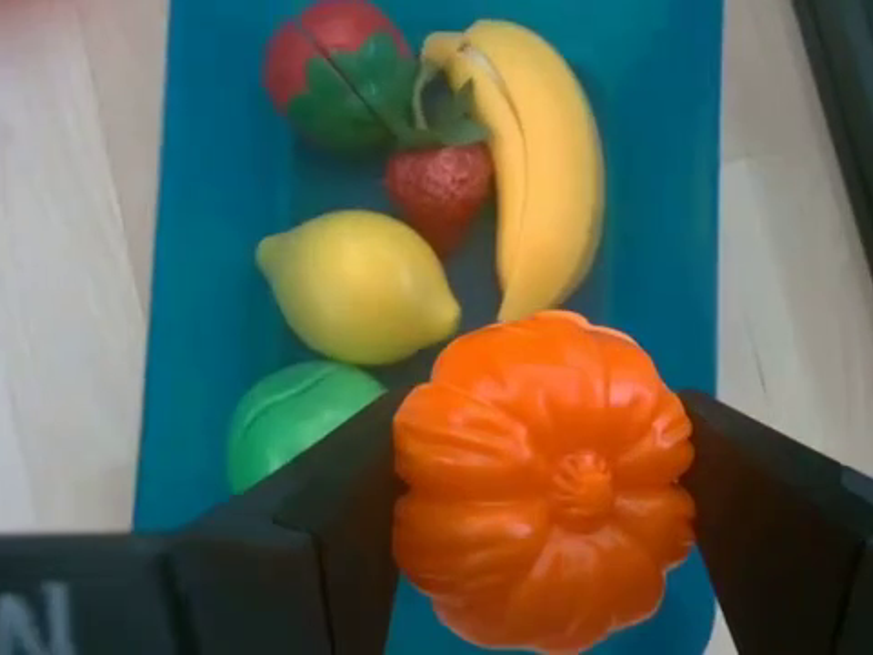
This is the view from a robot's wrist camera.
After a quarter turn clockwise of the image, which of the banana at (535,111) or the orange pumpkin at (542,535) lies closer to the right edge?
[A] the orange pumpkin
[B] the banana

B

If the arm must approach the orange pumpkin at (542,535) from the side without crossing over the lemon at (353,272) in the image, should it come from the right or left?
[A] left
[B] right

B

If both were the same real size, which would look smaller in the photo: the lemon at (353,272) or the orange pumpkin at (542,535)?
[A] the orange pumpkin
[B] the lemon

B

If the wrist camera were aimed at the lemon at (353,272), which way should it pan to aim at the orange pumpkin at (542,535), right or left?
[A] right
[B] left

A

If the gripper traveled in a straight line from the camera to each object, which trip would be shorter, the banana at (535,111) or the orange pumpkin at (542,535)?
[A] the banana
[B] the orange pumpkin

B

